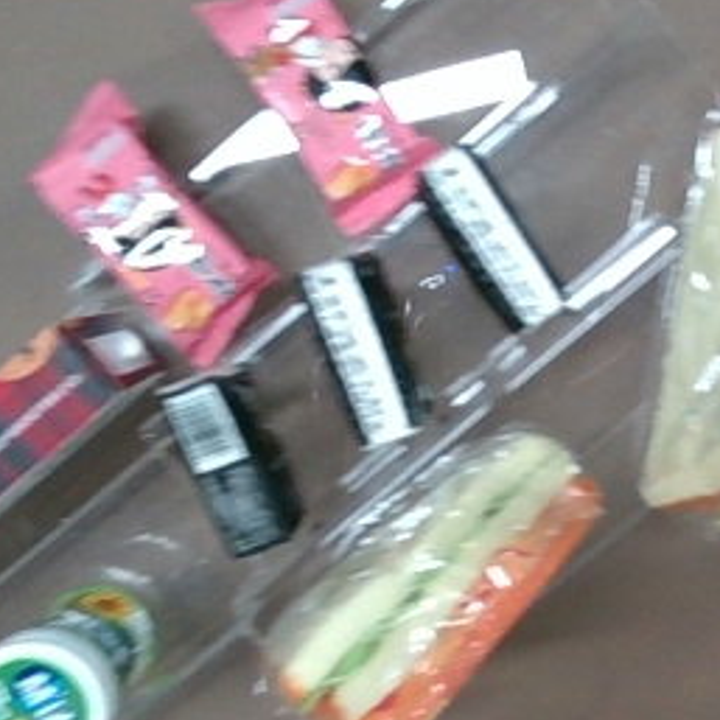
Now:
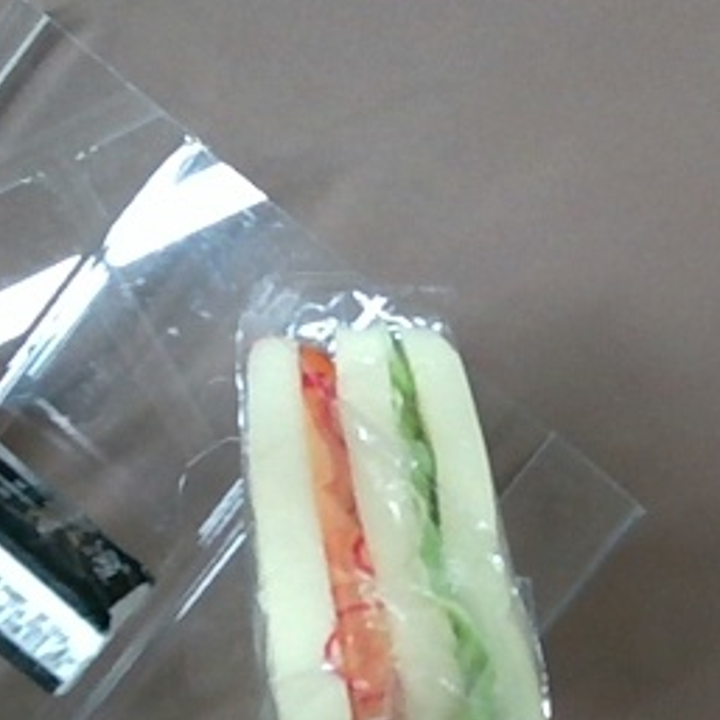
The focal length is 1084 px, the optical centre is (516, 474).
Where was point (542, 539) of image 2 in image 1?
out of view
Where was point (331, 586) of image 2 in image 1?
out of view
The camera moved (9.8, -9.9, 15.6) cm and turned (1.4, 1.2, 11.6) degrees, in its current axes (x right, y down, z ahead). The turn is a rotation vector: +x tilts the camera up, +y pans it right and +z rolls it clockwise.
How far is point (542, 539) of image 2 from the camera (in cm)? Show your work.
Same point in image 1: out of view, so can't triangulate
Estimated depth ≈ 41.8 cm
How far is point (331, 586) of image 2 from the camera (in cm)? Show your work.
Same point in image 1: out of view, so can't triangulate
Estimated depth ≈ 20.6 cm
